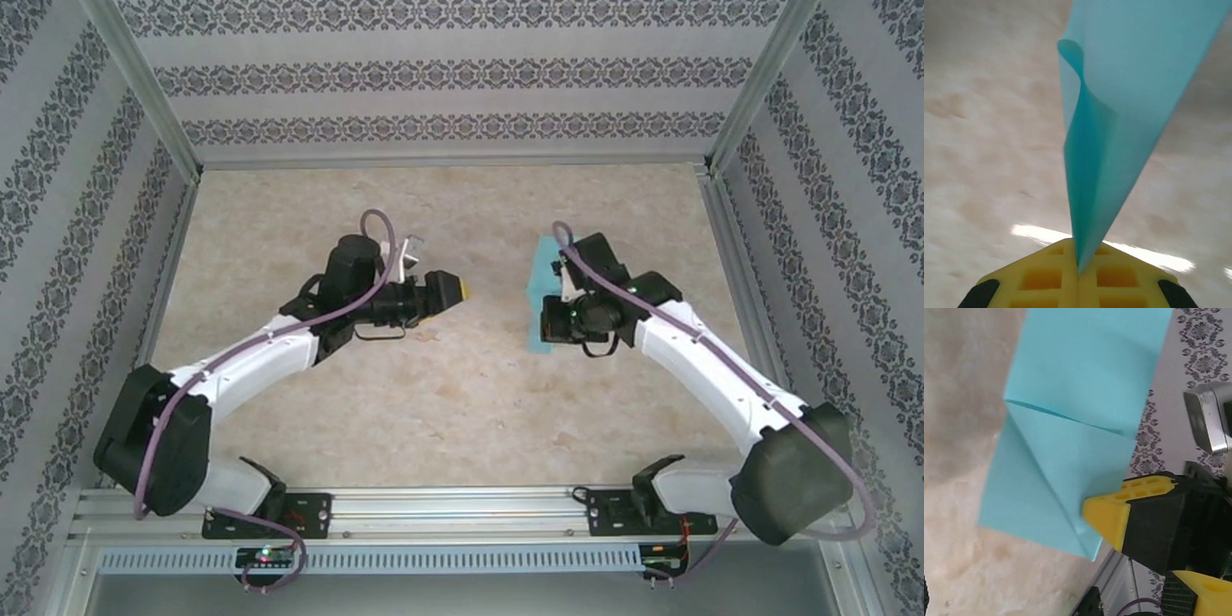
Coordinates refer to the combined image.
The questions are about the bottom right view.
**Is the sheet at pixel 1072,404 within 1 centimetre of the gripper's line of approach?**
No

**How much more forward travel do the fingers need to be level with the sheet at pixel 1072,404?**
About 15.1 centimetres

